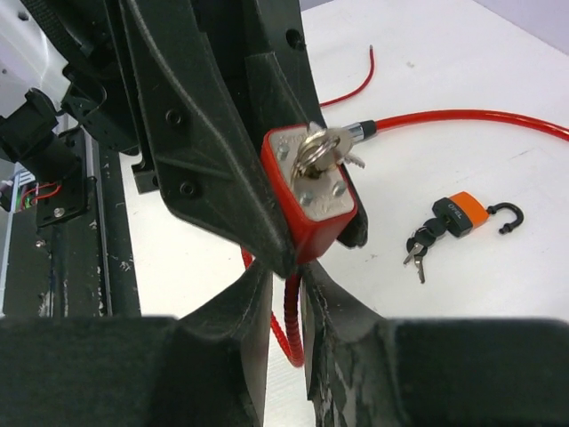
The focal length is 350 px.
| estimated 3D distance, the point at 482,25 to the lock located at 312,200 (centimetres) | 69.6 |
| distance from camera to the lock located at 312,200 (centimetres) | 9.3 |
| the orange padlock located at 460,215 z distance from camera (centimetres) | 37.3 |
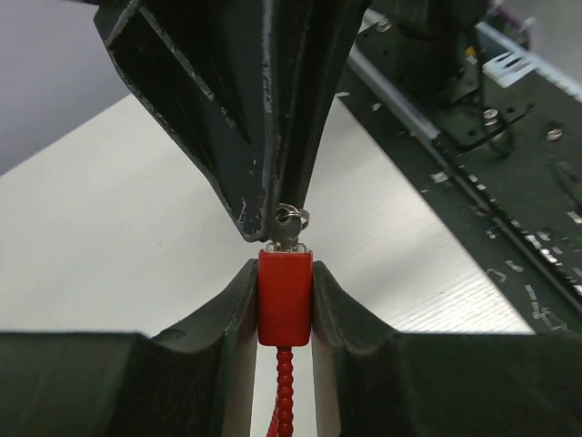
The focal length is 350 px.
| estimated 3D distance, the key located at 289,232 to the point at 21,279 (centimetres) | 44.4 |
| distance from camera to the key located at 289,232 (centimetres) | 12.5 |
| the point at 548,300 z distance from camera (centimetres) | 26.9 |
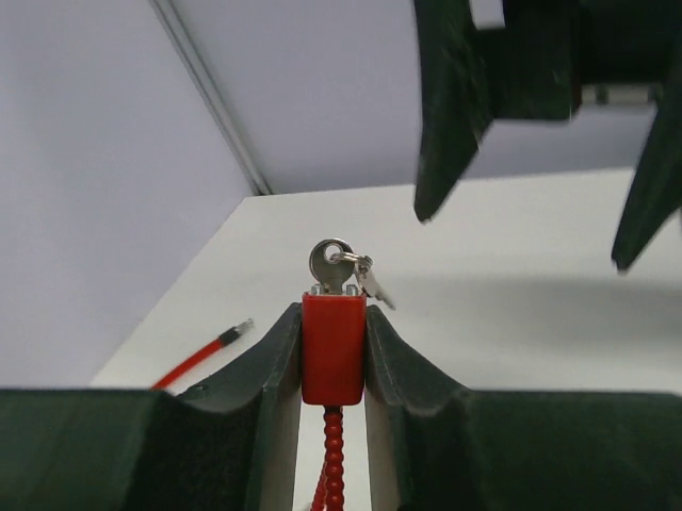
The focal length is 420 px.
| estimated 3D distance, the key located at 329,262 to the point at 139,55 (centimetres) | 67.4 |
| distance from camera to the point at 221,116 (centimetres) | 76.9 |
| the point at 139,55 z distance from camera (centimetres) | 63.3 |
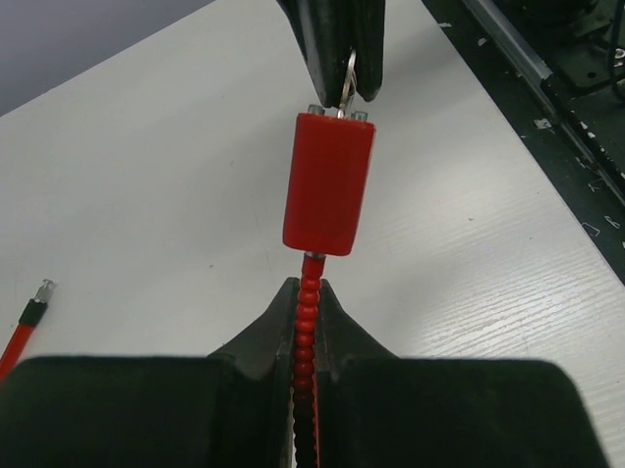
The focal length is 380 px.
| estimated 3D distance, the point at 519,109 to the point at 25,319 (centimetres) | 52.2 |
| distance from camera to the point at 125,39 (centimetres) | 56.8 |
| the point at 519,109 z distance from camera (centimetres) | 34.4 |
